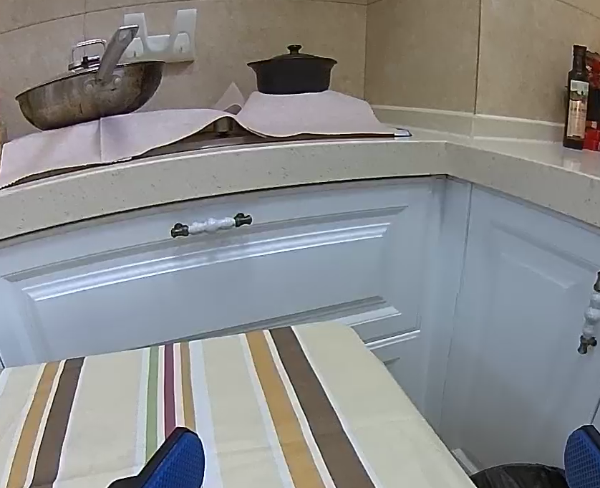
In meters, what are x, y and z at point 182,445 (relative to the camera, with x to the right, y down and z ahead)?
(-0.031, 0.048, 0.100)

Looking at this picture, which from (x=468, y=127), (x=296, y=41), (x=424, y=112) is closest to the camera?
(x=468, y=127)

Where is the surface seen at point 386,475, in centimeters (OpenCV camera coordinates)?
(6.7, 19.0, 32.4)

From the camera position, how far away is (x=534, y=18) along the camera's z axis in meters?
0.793

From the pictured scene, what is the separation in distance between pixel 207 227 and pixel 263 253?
0.358 ft

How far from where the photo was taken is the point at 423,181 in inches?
29.58

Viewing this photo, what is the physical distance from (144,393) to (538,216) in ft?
1.862

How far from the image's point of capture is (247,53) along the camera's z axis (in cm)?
111.8

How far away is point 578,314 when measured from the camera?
0.511 meters

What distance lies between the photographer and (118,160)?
1.970 feet

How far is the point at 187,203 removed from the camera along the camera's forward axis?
2.036ft

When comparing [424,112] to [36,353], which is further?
[424,112]

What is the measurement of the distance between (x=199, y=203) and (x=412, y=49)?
68.7 cm

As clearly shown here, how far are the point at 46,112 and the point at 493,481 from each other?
3.215ft

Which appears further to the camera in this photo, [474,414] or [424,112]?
[424,112]

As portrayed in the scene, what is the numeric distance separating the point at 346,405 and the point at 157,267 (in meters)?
0.365

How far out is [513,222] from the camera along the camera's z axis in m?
0.621

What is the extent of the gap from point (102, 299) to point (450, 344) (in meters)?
0.647

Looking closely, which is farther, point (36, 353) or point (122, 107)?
point (122, 107)

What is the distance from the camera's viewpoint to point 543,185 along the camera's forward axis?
0.526m

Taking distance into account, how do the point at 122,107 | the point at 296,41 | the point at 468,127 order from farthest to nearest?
1. the point at 296,41
2. the point at 468,127
3. the point at 122,107

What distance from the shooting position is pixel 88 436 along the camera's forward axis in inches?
15.15

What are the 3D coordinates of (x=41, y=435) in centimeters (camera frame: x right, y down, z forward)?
(-28.9, 18.6, 38.5)
